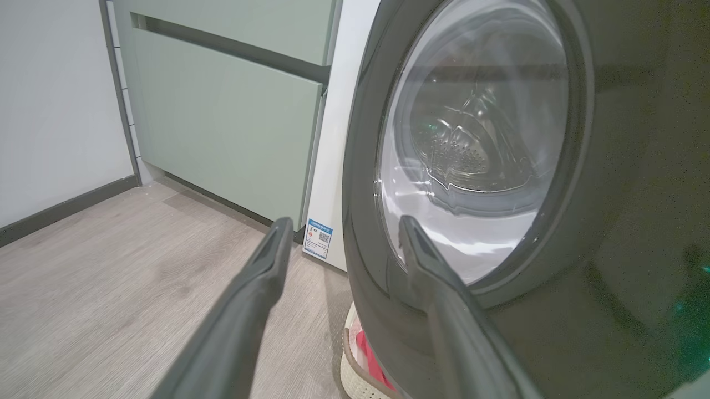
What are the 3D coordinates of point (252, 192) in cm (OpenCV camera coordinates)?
(-26.6, 0.4, 72.4)

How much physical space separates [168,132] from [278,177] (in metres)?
0.36

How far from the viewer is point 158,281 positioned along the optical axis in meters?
0.63

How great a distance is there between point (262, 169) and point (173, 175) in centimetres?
45.4

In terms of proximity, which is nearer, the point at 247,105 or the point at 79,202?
the point at 247,105

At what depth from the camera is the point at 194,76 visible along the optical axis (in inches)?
24.10

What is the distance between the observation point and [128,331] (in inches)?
20.74

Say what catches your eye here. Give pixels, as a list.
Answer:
- glass bowl (471, 155)

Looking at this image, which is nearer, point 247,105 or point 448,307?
point 448,307

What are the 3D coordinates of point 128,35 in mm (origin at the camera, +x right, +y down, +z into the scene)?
(-538, -377, 634)

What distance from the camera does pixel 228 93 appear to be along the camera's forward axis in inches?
23.55

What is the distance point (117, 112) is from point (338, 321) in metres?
0.82

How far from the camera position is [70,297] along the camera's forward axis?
1.817ft

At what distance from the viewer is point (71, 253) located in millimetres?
637

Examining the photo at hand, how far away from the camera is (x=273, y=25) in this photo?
488 millimetres

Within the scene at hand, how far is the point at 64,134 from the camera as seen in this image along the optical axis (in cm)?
64.7

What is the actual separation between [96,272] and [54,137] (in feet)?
1.14

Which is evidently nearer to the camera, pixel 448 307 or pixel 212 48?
pixel 448 307
